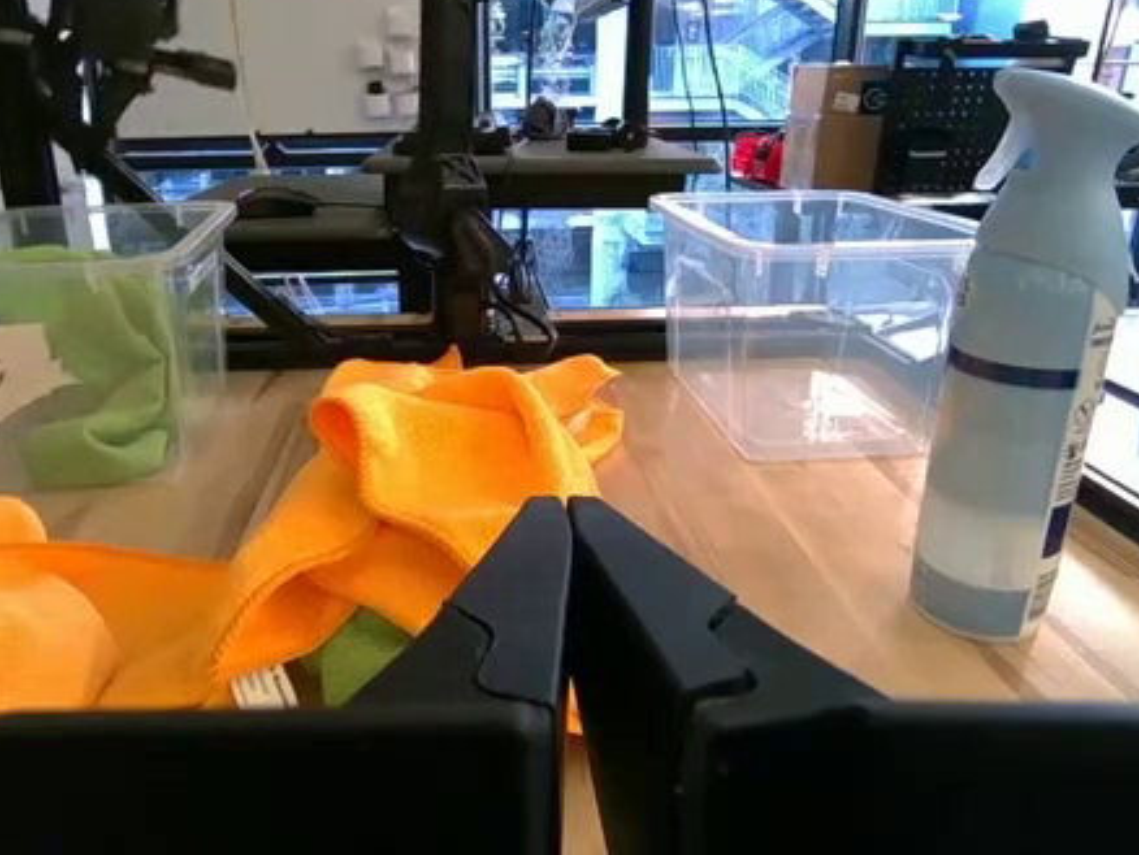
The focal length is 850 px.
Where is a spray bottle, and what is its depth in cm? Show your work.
Pixel: (1041, 294)
Edges: (984, 637), (1077, 80)
Apparent span = √((1077 − 984)² + (637 − 80)²) = 565 px
Actual span ≈ 23.8 cm
Depth = focal length × actual span ÷ apparent span = 850 × 23.8 ÷ 565 = 35.8 cm
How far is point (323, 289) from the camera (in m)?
1.12
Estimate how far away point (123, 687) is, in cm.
34.0
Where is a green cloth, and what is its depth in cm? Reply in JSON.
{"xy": [100, 440], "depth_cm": 53.0}
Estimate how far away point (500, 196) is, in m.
1.11
